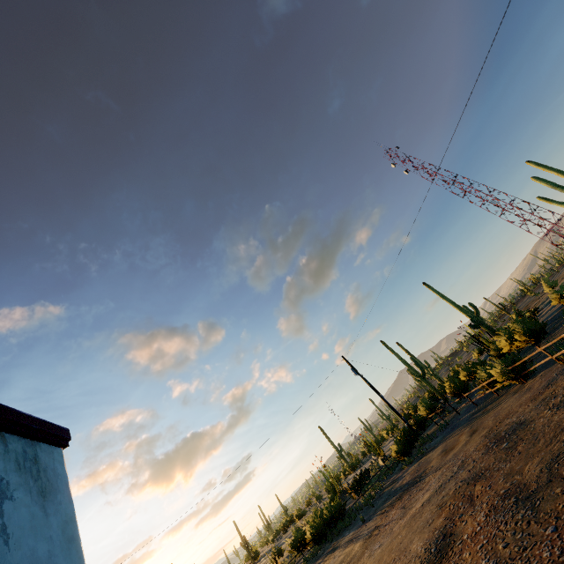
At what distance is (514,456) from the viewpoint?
23.5 feet

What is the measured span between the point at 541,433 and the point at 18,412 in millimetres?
10611

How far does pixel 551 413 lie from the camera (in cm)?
770

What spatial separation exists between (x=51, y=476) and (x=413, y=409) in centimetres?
6619

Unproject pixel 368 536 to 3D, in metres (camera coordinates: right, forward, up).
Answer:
(3.73, 12.13, -10.94)

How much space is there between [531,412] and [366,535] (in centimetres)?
908

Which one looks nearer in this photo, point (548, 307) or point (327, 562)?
point (327, 562)

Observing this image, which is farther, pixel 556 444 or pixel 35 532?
pixel 556 444

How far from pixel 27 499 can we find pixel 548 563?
20.7 feet

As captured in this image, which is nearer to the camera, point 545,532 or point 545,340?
point 545,532

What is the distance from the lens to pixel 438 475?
11438 mm

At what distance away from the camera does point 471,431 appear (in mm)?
13680

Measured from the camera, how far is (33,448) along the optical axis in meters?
3.34

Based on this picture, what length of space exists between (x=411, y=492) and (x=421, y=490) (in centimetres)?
138

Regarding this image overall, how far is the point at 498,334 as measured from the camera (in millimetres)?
25422

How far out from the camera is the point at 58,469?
3.54 metres

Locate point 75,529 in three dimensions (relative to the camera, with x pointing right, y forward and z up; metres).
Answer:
(-2.37, 3.24, -2.84)

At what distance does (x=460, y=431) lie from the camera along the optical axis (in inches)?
606

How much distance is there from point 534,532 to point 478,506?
2445 millimetres

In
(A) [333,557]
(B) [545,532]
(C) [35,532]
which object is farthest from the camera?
(A) [333,557]

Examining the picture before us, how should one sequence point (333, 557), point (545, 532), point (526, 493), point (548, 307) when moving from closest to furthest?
point (545, 532), point (526, 493), point (333, 557), point (548, 307)

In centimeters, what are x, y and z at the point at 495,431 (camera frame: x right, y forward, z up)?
(786, 1038, -550)

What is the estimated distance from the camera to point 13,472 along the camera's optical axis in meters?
2.90
